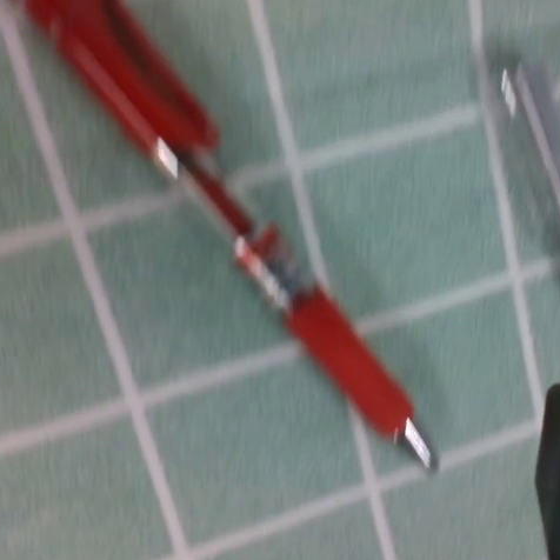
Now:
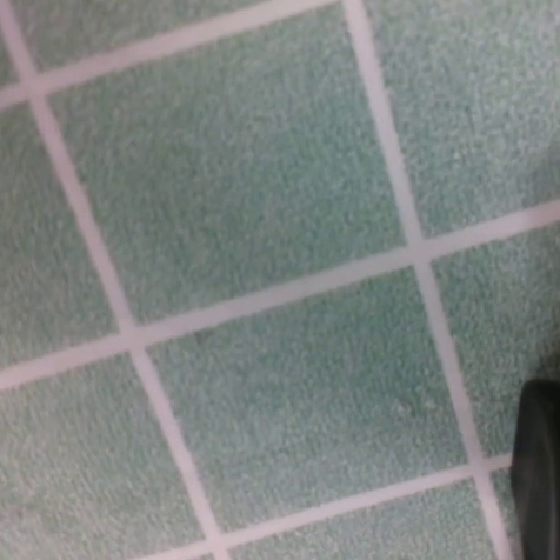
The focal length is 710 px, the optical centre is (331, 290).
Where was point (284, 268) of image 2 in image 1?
out of view
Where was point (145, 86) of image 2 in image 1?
out of view
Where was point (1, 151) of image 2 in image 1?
out of view
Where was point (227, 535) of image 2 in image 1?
out of view
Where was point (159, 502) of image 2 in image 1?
out of view
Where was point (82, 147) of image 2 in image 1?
out of view
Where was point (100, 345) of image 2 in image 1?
out of view
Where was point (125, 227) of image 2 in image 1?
out of view
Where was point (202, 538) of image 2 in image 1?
out of view
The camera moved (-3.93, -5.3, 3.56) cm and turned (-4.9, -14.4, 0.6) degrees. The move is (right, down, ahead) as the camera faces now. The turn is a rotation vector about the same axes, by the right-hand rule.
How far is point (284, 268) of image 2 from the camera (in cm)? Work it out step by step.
In image 1: out of view, so can't triangulate
Depth by eye ≈ 11.1 cm
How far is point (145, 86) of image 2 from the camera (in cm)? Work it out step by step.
In image 1: out of view, so can't triangulate
Depth by eye ≈ 10.4 cm
